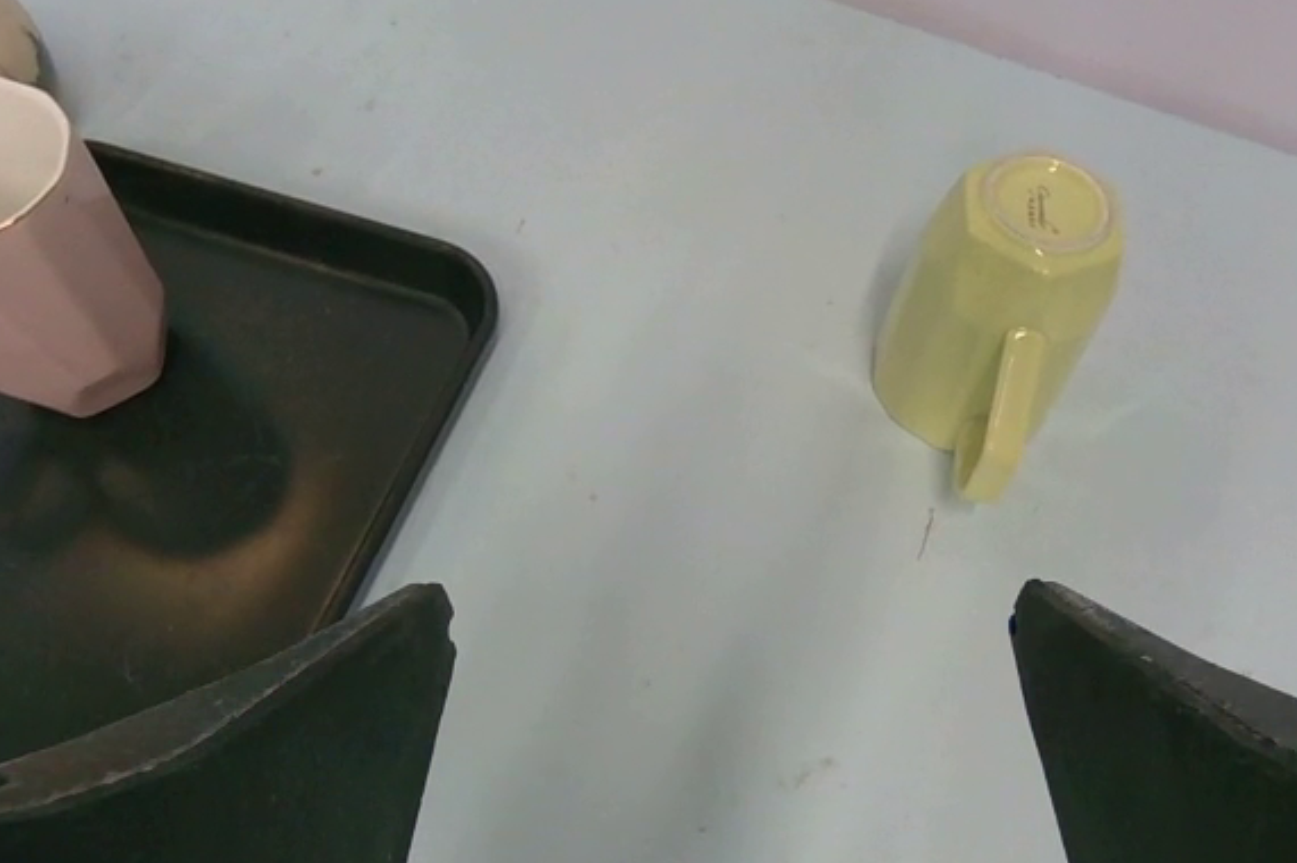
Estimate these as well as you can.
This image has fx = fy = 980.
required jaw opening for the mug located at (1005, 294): 7 cm
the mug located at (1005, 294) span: 12 cm
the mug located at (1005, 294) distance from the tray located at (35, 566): 38 cm
